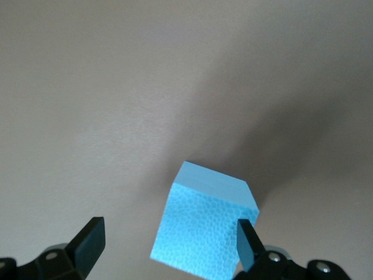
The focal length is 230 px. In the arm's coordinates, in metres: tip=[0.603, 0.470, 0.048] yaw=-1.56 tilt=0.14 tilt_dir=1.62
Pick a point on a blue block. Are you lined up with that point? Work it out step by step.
Blue block: pixel (204, 230)
Where the gripper would land: (173, 223)
Error right in the picture ≈ 0.023 m
Error up in the picture ≈ 0.003 m
Picture right, in the arm's axes = (cos(yaw), sin(yaw)) = (cos(-1.56), sin(-1.56)) = (0.011, -1.000)
Picture up, in the arm's axes = (-sin(yaw), cos(yaw)) = (1.000, 0.011)
Move = error right * picture right + error up * picture up = 0.023 * (0.011, -1.000) + 0.003 * (1.000, 0.011) = (0.003, -0.023) m
New position = tip + move = (0.603, 0.470) + (0.003, -0.023) = (0.606, 0.447) m
Length of the move = sqrt(0.003^2 + (-0.023)^2) = 0.023 m
Lined up (within 0.02 m)? 0.023 >= 0.02, so no
